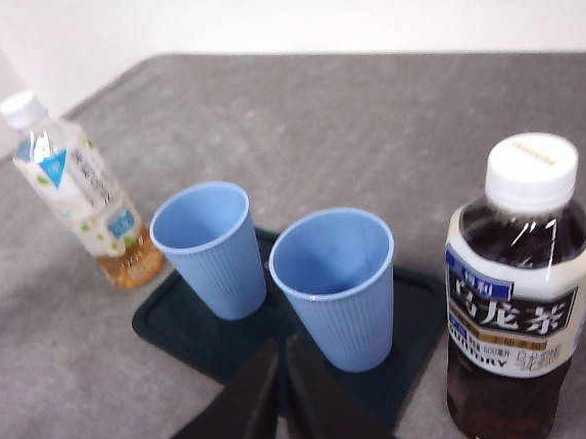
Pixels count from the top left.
Lining my fingers up with the white cap at <531, 165> takes a sideways move of 3.7 in to the right.
In the gripper's forward direction, the gap from the tips to the tray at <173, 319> measures 10.9 in.
For alignment with the bottle at <522, 245>, the direction of travel is right.
Measured against the claw, the tray lies left.
Only counting the approach direction, the bottle at <522, 245> is forward of the fingertip plane by 2.6 in.
